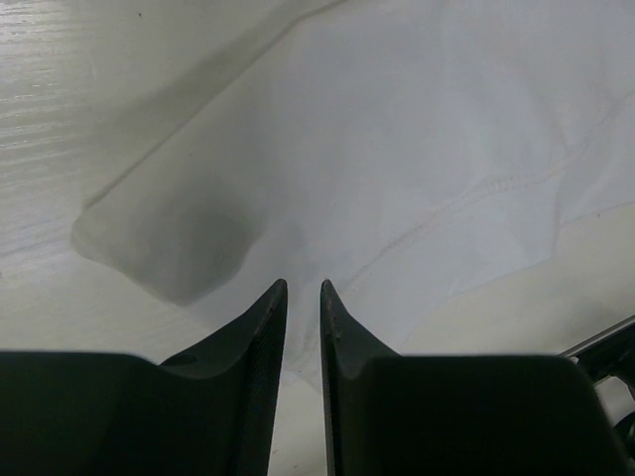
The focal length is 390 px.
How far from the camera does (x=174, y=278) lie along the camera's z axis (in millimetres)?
170

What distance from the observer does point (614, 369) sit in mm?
472

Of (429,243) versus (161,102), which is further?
(429,243)

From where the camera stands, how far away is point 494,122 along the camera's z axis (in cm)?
19.9

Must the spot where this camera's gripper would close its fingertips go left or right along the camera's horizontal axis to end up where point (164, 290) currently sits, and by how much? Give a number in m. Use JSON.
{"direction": "left", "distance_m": 0.062}

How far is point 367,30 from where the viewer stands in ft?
0.485

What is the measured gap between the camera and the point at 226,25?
0.421 ft

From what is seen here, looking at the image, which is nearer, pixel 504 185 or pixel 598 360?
pixel 504 185

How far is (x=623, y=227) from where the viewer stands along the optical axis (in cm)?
32.6

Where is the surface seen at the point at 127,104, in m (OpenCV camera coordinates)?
(-0.063, -0.046, 0.128)

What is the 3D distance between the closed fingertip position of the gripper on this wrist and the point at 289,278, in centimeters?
4.8

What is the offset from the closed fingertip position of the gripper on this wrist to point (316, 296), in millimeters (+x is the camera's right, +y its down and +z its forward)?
(5, 13, 62)

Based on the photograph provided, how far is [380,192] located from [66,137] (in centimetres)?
13.1

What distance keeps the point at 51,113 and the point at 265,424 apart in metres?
0.114

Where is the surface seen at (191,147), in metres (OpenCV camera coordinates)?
(-0.047, -0.035, 0.144)

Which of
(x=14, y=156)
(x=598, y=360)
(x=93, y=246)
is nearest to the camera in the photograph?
(x=14, y=156)

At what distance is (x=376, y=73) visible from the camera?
0.520 ft

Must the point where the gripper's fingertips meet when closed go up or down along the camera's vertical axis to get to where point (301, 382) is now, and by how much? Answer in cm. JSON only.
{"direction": "down", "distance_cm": 7.4}

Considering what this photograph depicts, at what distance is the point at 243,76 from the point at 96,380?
0.128 metres

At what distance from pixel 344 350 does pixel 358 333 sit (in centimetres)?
1.3

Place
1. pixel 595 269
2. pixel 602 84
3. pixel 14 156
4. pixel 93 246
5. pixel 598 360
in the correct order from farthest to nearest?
pixel 598 360
pixel 595 269
pixel 602 84
pixel 93 246
pixel 14 156

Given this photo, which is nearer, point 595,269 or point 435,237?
point 435,237

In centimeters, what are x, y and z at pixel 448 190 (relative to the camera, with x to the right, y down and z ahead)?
(7.1, -2.8, 21.1)

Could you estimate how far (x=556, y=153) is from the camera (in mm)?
234

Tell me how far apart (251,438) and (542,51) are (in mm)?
213

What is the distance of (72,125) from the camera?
125 millimetres

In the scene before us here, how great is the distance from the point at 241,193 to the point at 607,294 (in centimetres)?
40.3
